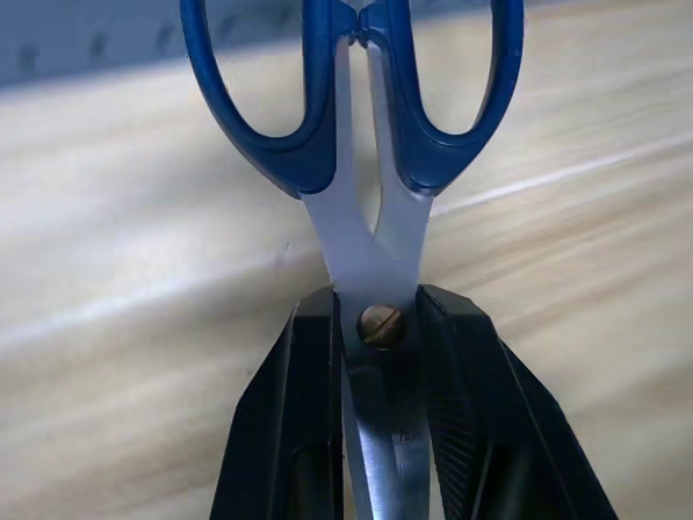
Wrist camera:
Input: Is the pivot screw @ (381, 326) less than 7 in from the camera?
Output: Yes.
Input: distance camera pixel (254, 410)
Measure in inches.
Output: 2.6 in.
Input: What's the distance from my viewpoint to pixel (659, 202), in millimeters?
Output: 176 mm.
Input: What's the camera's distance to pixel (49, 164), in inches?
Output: 5.8 in.
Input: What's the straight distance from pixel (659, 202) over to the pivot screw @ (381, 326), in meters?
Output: 0.144 m.
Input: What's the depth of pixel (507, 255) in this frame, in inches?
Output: 6.2 in.
